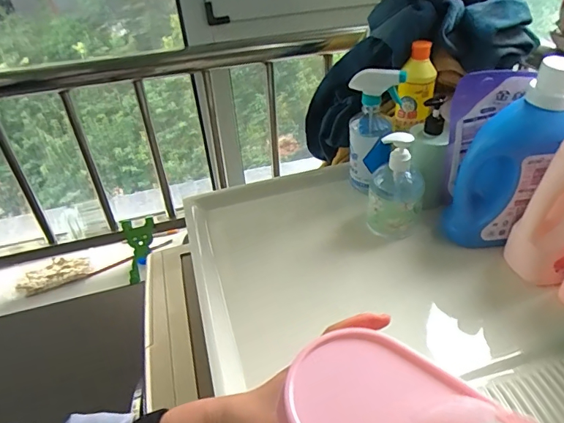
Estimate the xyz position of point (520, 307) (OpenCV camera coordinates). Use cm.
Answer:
(33.2, 13.3, 59.7)

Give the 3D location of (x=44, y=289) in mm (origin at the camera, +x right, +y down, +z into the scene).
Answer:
(-575, 189, 1126)

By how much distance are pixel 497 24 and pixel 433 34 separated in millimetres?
101

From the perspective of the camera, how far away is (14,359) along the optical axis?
1.130 metres

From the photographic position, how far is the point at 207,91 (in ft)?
3.331

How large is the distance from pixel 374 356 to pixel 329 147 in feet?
2.218

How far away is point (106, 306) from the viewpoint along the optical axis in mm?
1120

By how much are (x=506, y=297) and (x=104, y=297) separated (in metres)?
0.901

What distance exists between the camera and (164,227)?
1.164m

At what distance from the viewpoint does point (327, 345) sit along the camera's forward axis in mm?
312

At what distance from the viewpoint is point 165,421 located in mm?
342

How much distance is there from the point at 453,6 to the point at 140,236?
86.8 cm

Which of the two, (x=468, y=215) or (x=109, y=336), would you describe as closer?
(x=468, y=215)

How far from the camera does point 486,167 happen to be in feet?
2.015

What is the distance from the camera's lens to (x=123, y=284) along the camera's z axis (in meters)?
1.119

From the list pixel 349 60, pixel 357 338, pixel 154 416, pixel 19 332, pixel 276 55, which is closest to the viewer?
pixel 357 338

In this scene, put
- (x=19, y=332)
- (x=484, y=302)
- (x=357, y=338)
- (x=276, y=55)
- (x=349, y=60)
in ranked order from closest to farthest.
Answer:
1. (x=357, y=338)
2. (x=484, y=302)
3. (x=349, y=60)
4. (x=276, y=55)
5. (x=19, y=332)

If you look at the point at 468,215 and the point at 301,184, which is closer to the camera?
the point at 468,215

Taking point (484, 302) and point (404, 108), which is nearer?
point (484, 302)

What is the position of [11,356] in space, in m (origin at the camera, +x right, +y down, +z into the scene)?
(-0.652, 0.351, 1.126)

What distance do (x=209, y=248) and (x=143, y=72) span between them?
0.390 m

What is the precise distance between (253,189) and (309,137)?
245 millimetres

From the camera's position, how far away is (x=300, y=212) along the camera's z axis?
0.791m
